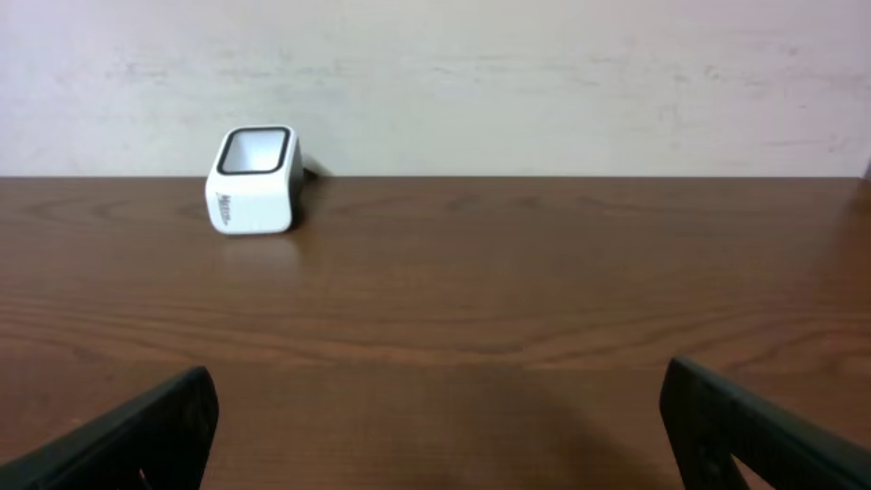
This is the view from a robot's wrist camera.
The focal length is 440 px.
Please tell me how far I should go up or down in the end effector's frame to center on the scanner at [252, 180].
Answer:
down by 0.059m
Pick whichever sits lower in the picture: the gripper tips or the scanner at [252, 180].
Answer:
the gripper tips
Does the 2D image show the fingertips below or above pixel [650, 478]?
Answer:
above
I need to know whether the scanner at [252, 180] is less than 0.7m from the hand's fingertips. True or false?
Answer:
true
